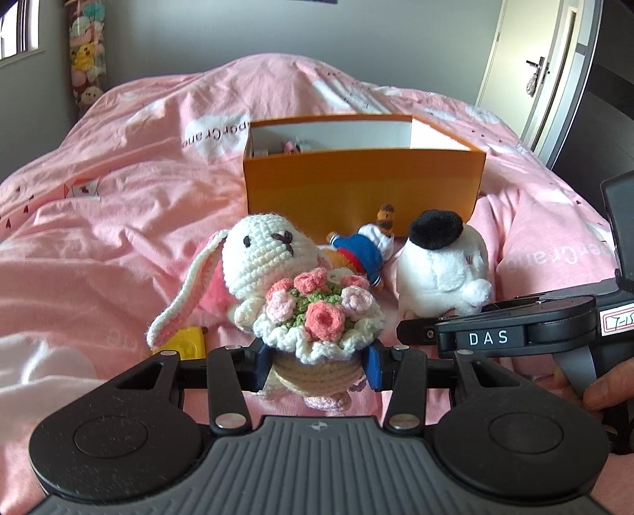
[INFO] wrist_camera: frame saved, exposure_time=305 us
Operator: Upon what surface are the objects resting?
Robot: The objects are resting on a bed covered with pink bedding.
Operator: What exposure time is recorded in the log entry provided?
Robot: 305 us
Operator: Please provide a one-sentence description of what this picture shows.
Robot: A black gripper has its jaws on either side of a white crochet bunny with a bouquet of pink flowers, while other small soft toys and an open orange box lie behind it on pink bedding.
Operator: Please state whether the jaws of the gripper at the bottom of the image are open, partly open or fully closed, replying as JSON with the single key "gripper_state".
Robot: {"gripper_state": "partly open"}
Operator: From this vantage point, how far off is the pink duvet @ (118, 177) (centimeters)? Tell me briefly.
Robot: The scene depth at the pink duvet @ (118, 177) is 38.9 centimetres.
